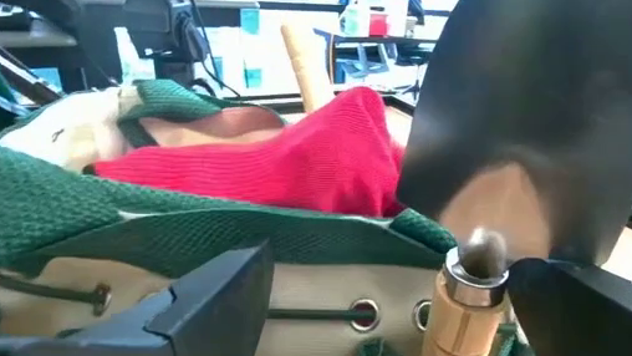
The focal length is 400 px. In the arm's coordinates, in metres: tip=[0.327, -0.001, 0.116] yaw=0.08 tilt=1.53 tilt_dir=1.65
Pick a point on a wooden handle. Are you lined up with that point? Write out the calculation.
Wooden handle: pixel (462, 326)
Going straight down, the gripper lands at: (392, 311)
Offset right in the image ≈ 0.015 m
Offset up in the image ≈ -0.016 m
Image right, in the arm's axes = (cos(yaw), sin(yaw)) = (cos(0.08), sin(0.08)) = (0.997, 0.080)
Image up, in the arm's axes = (-sin(yaw), cos(yaw)) = (-0.080, 0.997)
Move = offset right × image right + offset up × image up = 0.015 × (0.997, 0.080) + (-0.016) × (-0.080, 0.997) = (0.016, -0.015) m
Goal = tip + move = (0.327, -0.001) + (0.016, -0.015) = (0.343, -0.016) m
Distance to move = √(0.016² + (-0.015)²) = 0.022 m
Lined up (within 0.02 m)? 0.022 ≥ 0.02, so no
